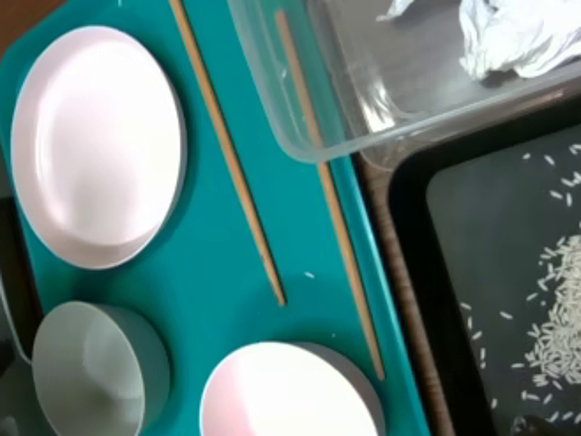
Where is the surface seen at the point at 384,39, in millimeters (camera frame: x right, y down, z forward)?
(53, -103, 343)

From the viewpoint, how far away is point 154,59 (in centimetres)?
39.4

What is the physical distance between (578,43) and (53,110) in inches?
14.86

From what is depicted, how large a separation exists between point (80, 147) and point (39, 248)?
9.9 cm

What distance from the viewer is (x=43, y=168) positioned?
1.552ft

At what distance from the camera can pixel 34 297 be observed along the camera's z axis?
492 mm

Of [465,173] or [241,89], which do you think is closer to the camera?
[465,173]

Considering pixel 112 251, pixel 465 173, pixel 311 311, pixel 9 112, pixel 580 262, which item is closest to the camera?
pixel 580 262

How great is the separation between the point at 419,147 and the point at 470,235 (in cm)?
5.7

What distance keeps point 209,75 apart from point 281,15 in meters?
0.095

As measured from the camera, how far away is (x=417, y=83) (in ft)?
1.102

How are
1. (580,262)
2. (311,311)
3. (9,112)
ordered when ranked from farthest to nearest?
(9,112)
(311,311)
(580,262)

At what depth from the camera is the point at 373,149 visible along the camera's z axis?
34.8 centimetres

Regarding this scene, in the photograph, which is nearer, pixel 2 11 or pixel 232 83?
pixel 232 83

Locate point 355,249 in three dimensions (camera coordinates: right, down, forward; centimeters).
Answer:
(3.9, 2.0, 35.9)

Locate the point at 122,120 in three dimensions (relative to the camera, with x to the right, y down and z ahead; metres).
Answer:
(-0.130, -0.075, 0.434)

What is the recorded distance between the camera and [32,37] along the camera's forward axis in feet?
1.536

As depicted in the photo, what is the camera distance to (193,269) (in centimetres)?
41.7

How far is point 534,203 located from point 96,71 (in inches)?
12.73

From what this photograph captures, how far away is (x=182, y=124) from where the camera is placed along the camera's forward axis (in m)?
0.394

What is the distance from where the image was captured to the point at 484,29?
0.950ft

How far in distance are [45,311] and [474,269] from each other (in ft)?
1.162
